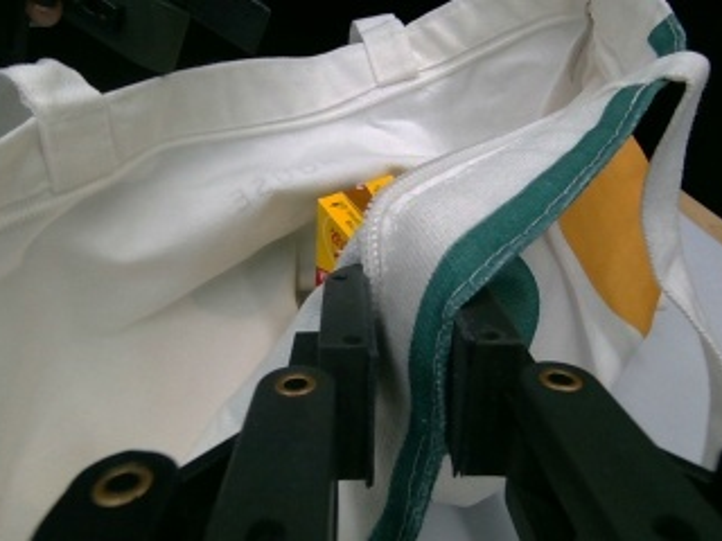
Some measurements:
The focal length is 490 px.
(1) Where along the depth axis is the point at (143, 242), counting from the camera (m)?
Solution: 0.207 metres
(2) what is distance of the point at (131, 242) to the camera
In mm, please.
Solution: 206 millimetres
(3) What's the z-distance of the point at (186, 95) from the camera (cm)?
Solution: 19.9 centimetres
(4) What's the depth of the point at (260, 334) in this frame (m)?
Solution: 0.247 metres
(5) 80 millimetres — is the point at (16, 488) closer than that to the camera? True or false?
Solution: False
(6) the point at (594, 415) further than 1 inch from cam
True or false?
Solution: True
